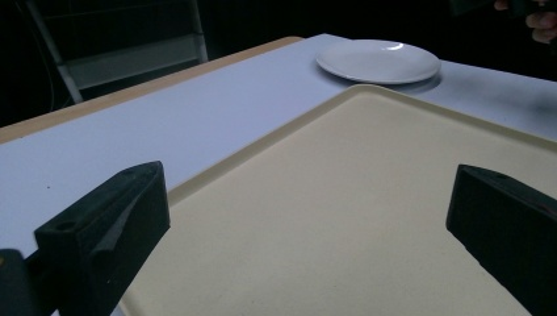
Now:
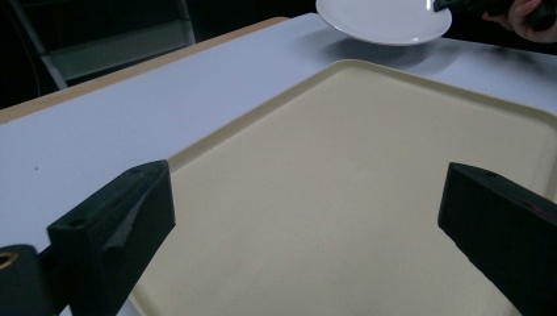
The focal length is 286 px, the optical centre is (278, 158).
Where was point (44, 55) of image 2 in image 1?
[60, 65]
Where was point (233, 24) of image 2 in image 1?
[244, 40]
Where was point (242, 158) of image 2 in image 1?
[254, 185]
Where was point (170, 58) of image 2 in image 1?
[183, 76]
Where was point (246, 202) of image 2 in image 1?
[258, 232]
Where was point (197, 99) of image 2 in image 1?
[210, 120]
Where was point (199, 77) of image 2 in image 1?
[212, 96]
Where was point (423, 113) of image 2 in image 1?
[439, 143]
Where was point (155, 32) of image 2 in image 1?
[168, 45]
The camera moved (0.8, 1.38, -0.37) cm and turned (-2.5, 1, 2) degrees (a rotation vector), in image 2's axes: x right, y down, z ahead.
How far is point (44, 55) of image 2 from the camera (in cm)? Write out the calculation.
Match in image 1: (60, 65)
Lens distortion: small
Corrected for the turn = (60, 65) rotated by (2.5, -1, -2) degrees = (45, 58)
Disparity in y = 58 − 55 = 3 px, too small to triangulate
Depth ≈ 136.5 cm
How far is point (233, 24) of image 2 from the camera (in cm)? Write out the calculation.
Match in image 1: (244, 40)
Lens distortion: small
Corrected for the turn = (244, 40) rotated by (2.5, -1, -2) degrees = (234, 26)
Disparity in y = 26 − 24 = 2 px, too small to triangulate
Depth ≈ 148.9 cm
